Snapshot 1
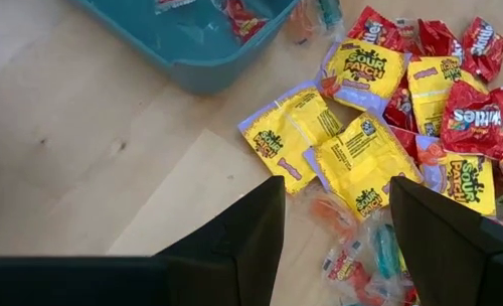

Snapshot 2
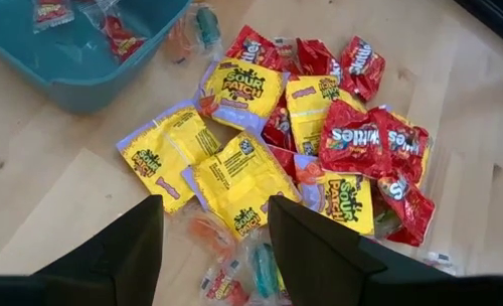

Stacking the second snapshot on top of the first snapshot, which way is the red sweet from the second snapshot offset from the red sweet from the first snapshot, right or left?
Left
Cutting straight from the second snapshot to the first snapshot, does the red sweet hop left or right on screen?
Right
